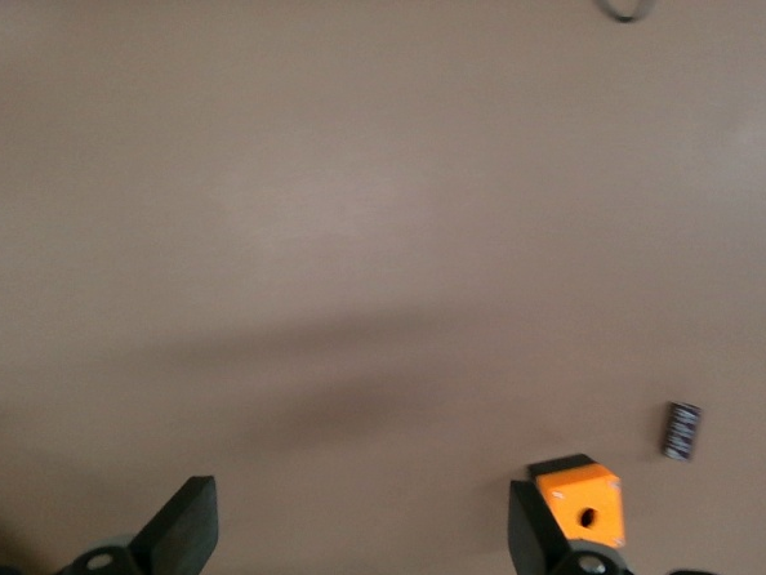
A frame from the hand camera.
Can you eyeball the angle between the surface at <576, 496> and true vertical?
Around 86 degrees
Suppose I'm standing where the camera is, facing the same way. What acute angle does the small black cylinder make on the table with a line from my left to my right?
Around 71 degrees
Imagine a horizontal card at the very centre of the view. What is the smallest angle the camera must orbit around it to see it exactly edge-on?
Around 83 degrees
